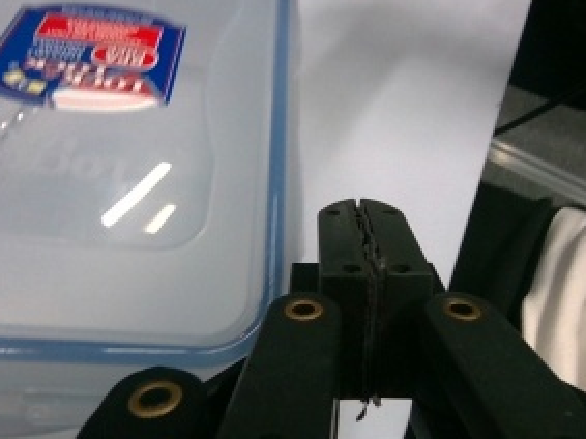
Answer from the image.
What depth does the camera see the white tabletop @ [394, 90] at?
26.9 centimeters, roughly.
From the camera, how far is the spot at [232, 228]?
Approximately 19.1 centimeters.
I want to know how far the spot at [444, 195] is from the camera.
Somewhere near 21.9 centimeters.
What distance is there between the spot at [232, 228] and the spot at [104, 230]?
Straight line: 5.0 centimeters.
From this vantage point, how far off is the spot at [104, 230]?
The camera is 18.2 centimeters from the spot at [104, 230].
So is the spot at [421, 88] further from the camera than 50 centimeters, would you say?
no
